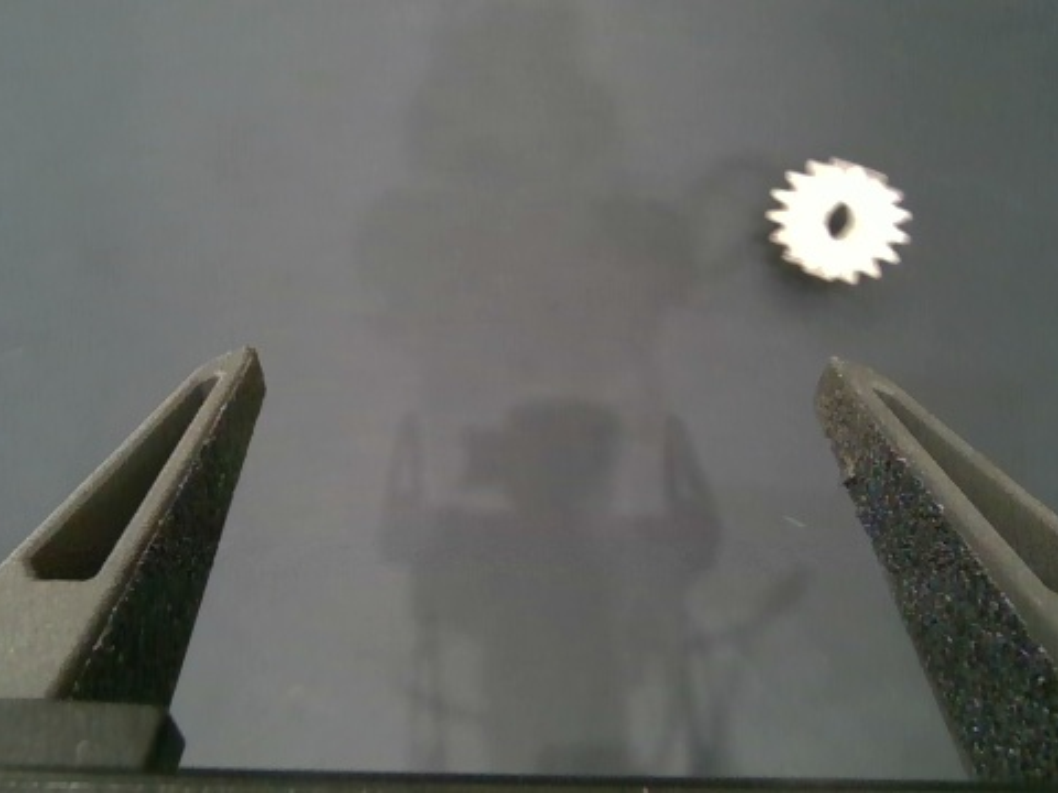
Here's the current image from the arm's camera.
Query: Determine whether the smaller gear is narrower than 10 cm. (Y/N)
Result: Y
